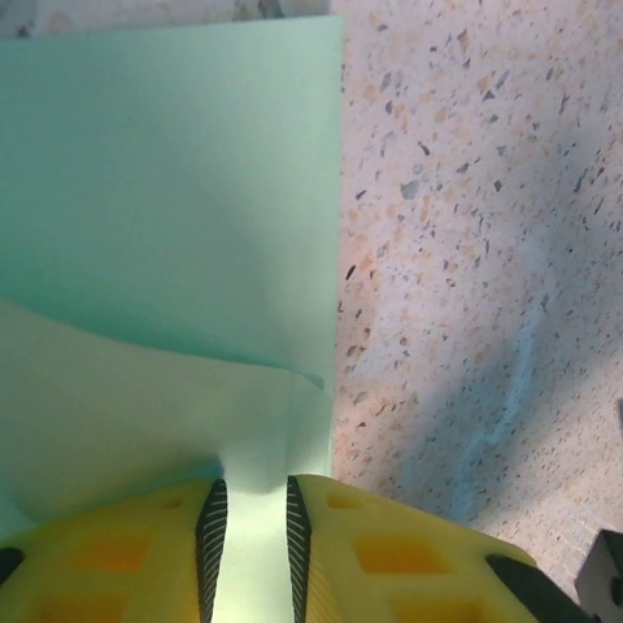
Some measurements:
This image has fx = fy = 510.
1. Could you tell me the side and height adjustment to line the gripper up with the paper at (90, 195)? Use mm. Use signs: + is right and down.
(-20, -58)
